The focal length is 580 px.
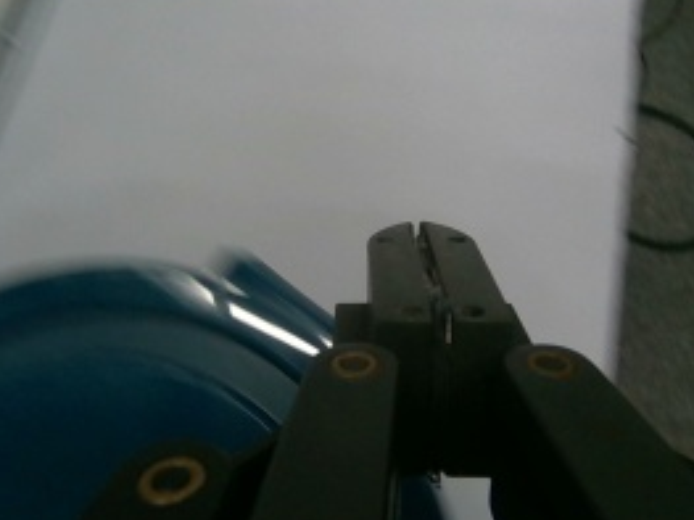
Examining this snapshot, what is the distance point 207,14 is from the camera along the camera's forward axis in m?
0.229

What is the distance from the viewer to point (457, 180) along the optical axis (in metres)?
0.215

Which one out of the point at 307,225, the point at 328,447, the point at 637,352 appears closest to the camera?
the point at 328,447

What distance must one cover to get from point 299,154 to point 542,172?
0.093 m

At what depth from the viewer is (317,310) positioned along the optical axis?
0.639 ft

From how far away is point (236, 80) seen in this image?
223mm

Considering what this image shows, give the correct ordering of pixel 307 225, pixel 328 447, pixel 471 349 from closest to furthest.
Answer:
1. pixel 328 447
2. pixel 471 349
3. pixel 307 225

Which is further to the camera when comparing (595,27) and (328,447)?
(595,27)

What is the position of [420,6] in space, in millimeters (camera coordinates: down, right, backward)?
(-106, 31, -234)

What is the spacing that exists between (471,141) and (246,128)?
8.6cm

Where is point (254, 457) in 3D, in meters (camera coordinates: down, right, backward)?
(0.021, -0.010, -0.064)

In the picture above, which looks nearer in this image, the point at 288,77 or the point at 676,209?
the point at 288,77

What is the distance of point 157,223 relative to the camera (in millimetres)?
208

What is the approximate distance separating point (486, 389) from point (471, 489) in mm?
118

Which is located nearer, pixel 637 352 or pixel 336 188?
pixel 336 188

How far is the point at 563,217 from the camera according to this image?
21.2 cm

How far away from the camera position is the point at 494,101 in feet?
0.733

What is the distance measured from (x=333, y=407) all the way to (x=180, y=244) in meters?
0.153

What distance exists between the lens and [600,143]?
0.721ft

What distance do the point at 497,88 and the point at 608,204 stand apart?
6.3cm

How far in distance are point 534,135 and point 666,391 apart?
86.0cm

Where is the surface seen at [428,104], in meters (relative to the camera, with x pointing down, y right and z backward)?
(-0.061, 0.032, -0.223)

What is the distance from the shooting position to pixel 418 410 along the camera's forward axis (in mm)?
82
